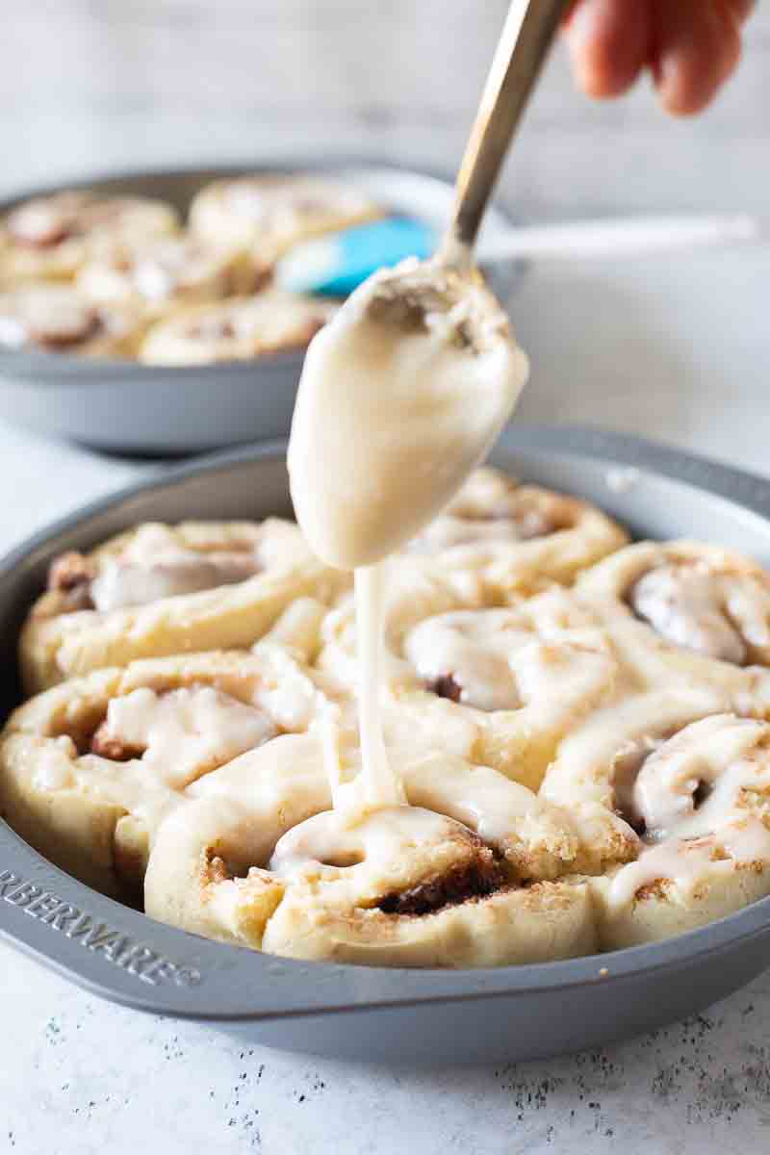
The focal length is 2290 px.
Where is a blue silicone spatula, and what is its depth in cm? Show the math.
Position in the image: (526, 243)
Endpoints: (279, 264), (757, 225)
Apparent size = √((757 - 279)² + (264 - 225)²) = 480 px
Physical size ≈ 17.8 cm
Distance = focal length × physical size / apparent size = 2290 × 17.8 / 480 = 84.9 cm
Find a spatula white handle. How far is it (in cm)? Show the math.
Position in the image: (618, 238)
Endpoints: (479, 247), (758, 226)
Apparent size = √((758 - 479)² + (247 - 226)²) = 280 px
Physical size ≈ 10.2 cm
Distance = focal length × physical size / apparent size = 2290 × 10.2 / 280 = 83.4 cm
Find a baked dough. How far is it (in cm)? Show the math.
Position in the image: (373, 866)
Endpoints: (155, 849), (588, 887)
Apparent size = √((588 - 155)² + (887 - 849)²) = 435 px
Physical size ≈ 10.1 cm
Distance = focal length × physical size / apparent size = 2290 × 10.1 / 435 = 53.2 cm
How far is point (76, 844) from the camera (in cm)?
56.0
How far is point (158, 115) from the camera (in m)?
1.042
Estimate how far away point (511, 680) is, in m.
0.597
